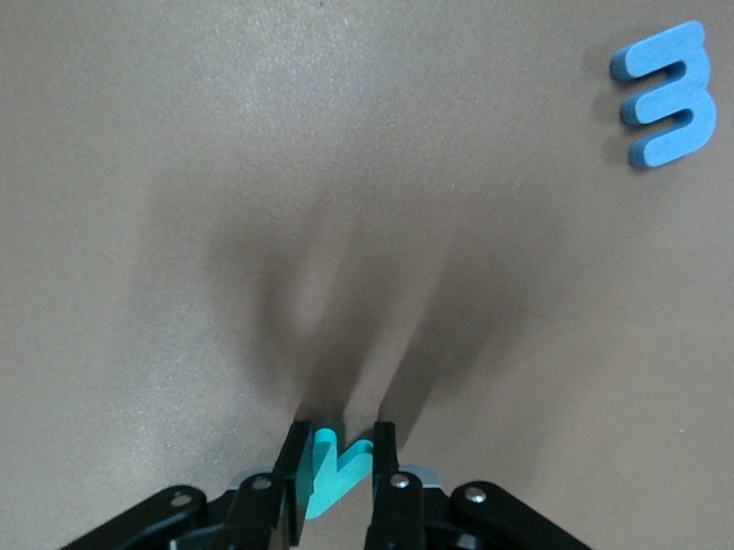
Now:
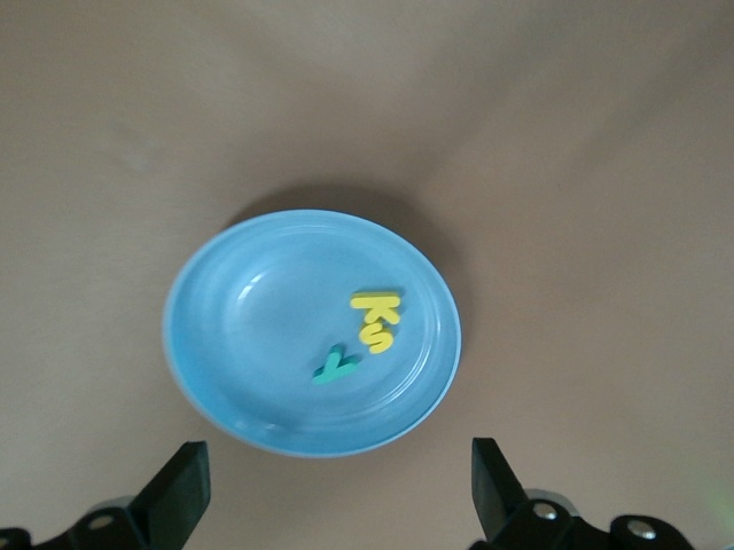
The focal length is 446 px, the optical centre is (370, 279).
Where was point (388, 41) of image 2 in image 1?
out of view
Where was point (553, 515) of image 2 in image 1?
on the gripper
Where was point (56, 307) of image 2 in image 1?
out of view
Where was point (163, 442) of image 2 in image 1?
out of view
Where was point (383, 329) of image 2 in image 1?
out of view
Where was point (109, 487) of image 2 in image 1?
out of view
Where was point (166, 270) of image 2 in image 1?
out of view
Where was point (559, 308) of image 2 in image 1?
out of view
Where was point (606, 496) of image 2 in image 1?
out of view
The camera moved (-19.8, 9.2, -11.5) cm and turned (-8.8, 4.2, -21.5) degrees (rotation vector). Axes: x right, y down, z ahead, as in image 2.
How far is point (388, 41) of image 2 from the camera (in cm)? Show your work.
Match in image 1: out of view, so can't triangulate
Depth by eye ~ 24.2 cm
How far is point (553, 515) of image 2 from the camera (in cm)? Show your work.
Match in image 1: it moves with the camera, so can't triangulate
Depth by eye ~ 10.1 cm
